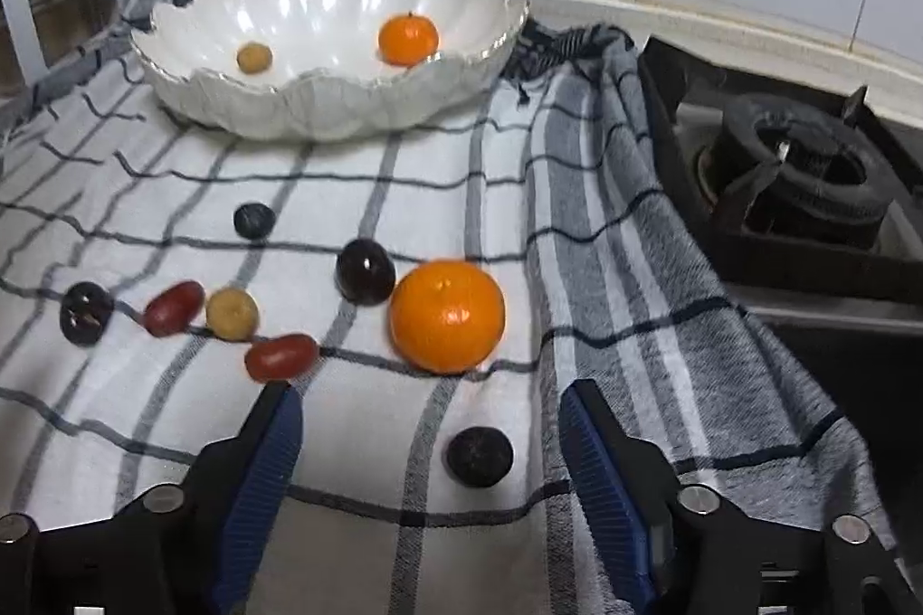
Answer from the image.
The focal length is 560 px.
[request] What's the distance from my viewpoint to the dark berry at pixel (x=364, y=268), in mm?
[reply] Roughly 235 mm from the viewpoint.
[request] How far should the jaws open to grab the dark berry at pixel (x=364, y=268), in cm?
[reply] roughly 2.5 cm
